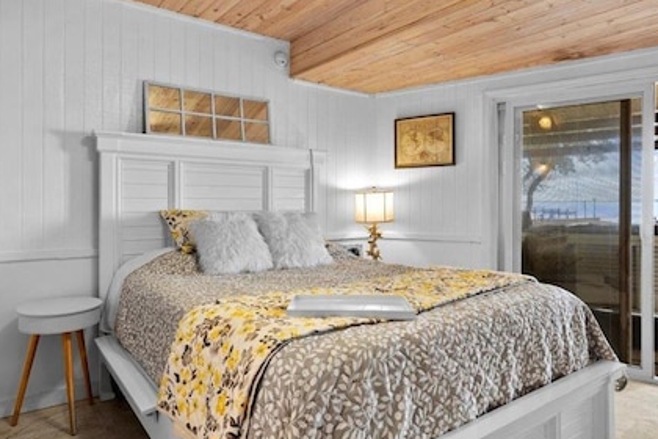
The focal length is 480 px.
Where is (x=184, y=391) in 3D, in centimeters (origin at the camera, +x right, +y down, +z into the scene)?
(-49, 58, 159)

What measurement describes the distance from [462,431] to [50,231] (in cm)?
255

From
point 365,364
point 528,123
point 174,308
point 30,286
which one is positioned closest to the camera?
point 365,364

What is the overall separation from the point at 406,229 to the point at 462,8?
228cm

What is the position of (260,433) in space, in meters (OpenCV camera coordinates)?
(-0.17, 0.54, 1.20)

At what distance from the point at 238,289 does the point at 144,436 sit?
953 millimetres

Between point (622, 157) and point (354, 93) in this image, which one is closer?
point (622, 157)

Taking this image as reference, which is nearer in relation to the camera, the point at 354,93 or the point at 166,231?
the point at 166,231

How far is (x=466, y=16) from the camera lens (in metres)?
2.67

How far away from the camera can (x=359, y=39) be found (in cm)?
312

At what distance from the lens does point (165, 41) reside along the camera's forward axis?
3.27 metres

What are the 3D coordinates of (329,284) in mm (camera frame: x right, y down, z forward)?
(5, 336, 2446)

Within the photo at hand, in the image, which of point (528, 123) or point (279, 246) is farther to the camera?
point (528, 123)

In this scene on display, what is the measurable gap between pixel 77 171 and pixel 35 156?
0.24m

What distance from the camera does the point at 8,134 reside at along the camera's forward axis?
271 cm

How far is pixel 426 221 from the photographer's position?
4.33 meters

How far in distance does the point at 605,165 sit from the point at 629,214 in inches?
15.4

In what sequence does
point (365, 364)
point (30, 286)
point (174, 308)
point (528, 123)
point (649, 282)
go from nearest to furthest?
point (365, 364) < point (174, 308) < point (30, 286) < point (649, 282) < point (528, 123)

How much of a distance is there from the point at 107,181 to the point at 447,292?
85.7 inches

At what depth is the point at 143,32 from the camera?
3172mm

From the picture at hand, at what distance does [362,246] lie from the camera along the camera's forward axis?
4517 millimetres

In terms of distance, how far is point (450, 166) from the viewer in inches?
165

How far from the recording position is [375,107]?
15.1ft
